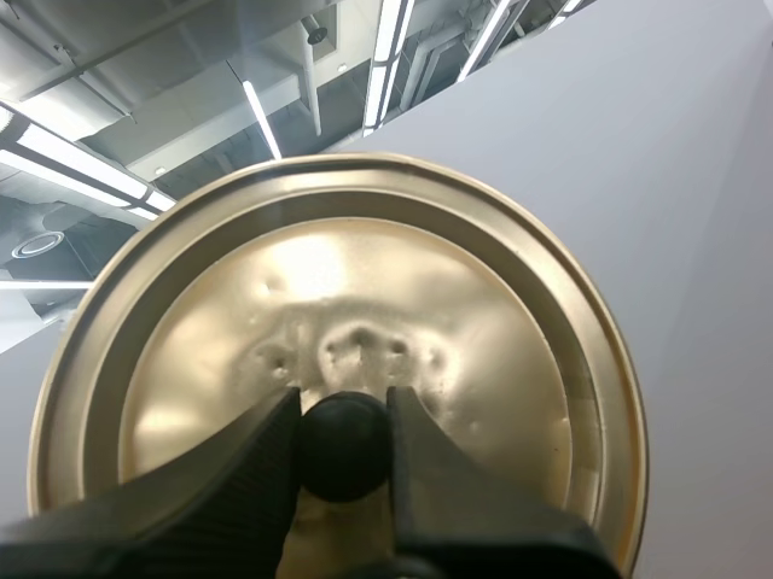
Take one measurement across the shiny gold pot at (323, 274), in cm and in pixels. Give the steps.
Real size ≈ 16.3 cm
Opposite edges: (75, 320), (634, 376)
Size in pixels = sqrt((634 - 75)^2 + (376 - 320)^2) = 562 px
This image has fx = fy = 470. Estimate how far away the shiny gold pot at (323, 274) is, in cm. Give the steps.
Distance from the camera = focal length * real size / size in pixels = 470 * 16.3 / 562 = 13.6 cm
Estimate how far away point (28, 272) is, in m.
2.986
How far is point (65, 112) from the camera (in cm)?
261.7
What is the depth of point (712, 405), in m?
0.602
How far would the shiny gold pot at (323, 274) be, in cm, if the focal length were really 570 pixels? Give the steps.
Distance from the camera = focal length * real size / size in pixels = 570 * 16.3 / 562 = 16.5 cm
